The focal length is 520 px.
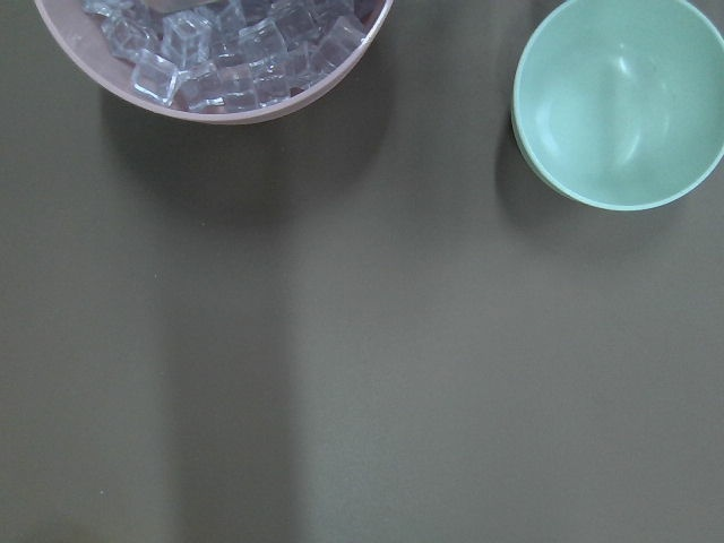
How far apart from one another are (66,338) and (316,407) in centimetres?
18.1

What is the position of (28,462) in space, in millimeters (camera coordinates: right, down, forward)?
(-236, 136, 367)

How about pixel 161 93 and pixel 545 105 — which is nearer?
pixel 161 93

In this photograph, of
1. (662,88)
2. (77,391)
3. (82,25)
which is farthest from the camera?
(77,391)

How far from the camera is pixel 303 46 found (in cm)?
30.3

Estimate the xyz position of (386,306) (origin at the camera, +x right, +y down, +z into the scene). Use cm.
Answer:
(1.6, 2.5, 36.5)

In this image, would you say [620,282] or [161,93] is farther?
[620,282]

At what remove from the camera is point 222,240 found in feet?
1.193

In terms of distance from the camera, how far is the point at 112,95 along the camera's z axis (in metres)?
0.361

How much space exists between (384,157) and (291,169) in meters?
0.065

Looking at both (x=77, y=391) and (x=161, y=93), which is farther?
(x=77, y=391)

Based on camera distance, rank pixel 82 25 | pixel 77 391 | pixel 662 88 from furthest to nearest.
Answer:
pixel 77 391
pixel 662 88
pixel 82 25

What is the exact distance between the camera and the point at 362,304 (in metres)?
0.365

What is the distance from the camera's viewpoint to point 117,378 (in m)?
0.366

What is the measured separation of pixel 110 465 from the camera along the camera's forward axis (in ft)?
1.205

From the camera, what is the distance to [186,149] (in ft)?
1.187

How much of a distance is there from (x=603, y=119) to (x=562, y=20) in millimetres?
76

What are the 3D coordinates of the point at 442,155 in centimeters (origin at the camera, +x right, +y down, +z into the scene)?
(5.5, -7.9, 36.3)

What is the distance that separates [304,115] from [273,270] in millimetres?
110

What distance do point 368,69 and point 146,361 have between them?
0.837 ft

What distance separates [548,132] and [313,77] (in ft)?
0.539

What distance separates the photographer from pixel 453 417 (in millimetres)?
368

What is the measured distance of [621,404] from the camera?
1.206 ft
